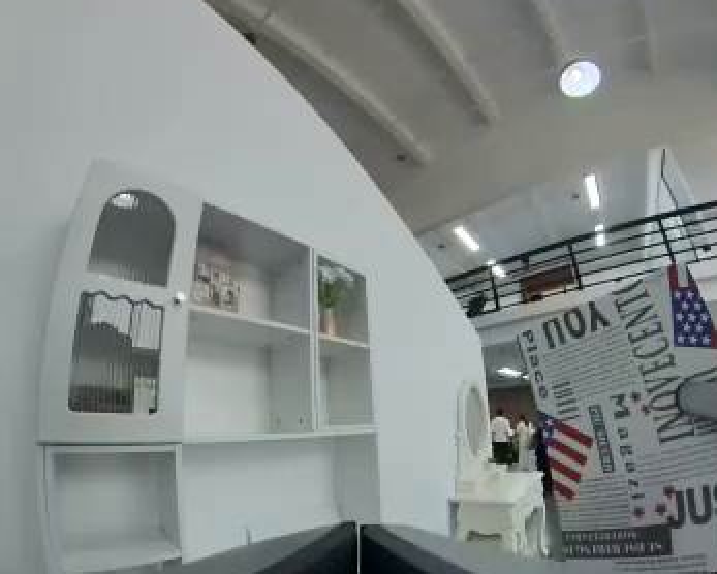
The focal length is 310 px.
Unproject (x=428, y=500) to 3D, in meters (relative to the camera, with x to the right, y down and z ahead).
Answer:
(0.422, 1.203, 1.477)

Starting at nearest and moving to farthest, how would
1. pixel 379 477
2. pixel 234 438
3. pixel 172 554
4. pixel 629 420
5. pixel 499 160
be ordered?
pixel 629 420
pixel 172 554
pixel 234 438
pixel 379 477
pixel 499 160

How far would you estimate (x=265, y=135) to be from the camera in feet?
4.842

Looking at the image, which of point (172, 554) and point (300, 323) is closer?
point (172, 554)

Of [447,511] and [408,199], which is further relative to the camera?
[408,199]

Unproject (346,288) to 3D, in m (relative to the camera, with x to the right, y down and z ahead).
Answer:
(-0.045, 0.003, 1.154)

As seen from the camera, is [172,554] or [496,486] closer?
[172,554]

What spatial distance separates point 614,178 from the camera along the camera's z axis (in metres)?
5.292

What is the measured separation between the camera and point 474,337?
108.97 inches

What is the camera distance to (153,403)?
546 mm

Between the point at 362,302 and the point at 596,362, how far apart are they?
1018 mm

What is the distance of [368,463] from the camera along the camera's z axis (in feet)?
3.285

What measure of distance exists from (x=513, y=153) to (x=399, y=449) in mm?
5797

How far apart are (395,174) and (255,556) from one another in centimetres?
645.7

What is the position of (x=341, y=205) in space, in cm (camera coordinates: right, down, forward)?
(-8.9, -45.2, 176.4)

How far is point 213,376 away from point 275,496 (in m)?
0.468

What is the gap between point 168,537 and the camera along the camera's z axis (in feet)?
1.692

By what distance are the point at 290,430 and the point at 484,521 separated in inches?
59.92

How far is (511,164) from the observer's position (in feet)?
18.012

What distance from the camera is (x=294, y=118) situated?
5.604 feet

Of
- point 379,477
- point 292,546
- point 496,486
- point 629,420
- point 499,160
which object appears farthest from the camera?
point 499,160

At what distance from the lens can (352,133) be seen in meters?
5.203

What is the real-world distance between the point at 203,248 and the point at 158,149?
17.50 inches
